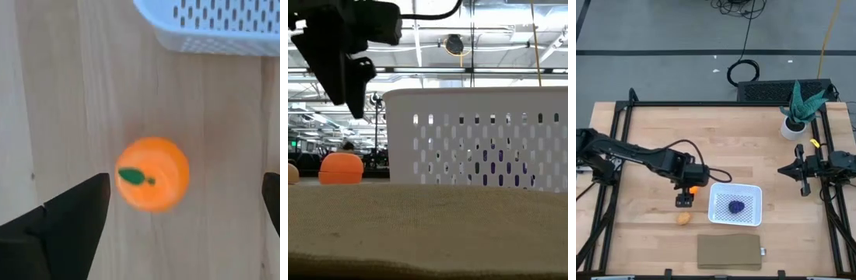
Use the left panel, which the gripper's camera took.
I need to center on the orange at column 152, row 174. Shift left or right?

Left

Along the approach direction, how far is the orange at column 152, row 174 past the fingertips?

Roughly 4.9cm

